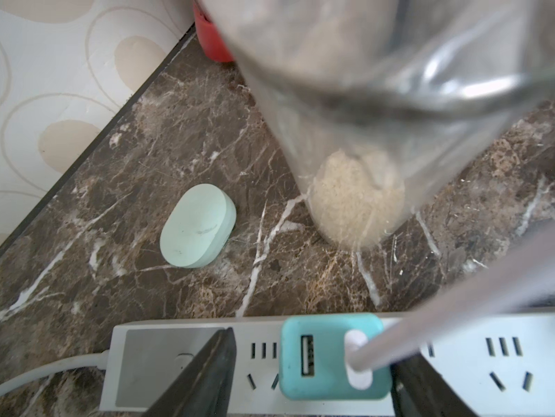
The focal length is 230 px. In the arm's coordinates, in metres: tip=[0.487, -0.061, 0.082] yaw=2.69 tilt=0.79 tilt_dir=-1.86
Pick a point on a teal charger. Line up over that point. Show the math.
Teal charger: pixel (332, 355)
Where the gripper would land: (308, 340)
Error right in the picture ≈ 0.010 m
Error up in the picture ≈ -0.003 m
Picture right, in the arm's axes = (cos(yaw), sin(yaw)) = (cos(2.69), sin(2.69)) = (-0.900, 0.436)
Picture up, in the arm's axes = (-sin(yaw), cos(yaw)) = (-0.436, -0.900)
Move = error right × picture right + error up × picture up = 0.010 × (-0.900, 0.436) + (-0.003) × (-0.436, -0.900) = (-0.008, 0.007) m
New position = tip + move = (0.487, -0.061) + (-0.008, 0.007) = (0.479, -0.054) m
Distance to move = √((-0.008)² + 0.007²) = 0.011 m
Lined up already (within 0.02 m)? 0.011 < 0.02, so yes
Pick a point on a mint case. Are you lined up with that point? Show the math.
Mint case: pixel (197, 225)
Where the gripper would land: (308, 340)
Error right in the picture ≈ -0.086 m
Error up in the picture ≈ 0.059 m
Picture right, in the arm's axes = (cos(yaw), sin(yaw)) = (cos(2.69), sin(2.69)) = (-0.900, 0.436)
Picture up, in the arm's axes = (-sin(yaw), cos(yaw)) = (-0.436, -0.900)
Move = error right × picture right + error up × picture up = -0.086 × (-0.900, 0.436) + 0.059 × (-0.436, -0.900) = (0.052, -0.091) m
New position = tip + move = (0.487, -0.061) + (0.052, -0.091) = (0.539, -0.152) m
Distance to move = √(0.052² + (-0.091)²) = 0.105 m
Lined up (within 0.02 m)? 0.105 ≥ 0.02, so no
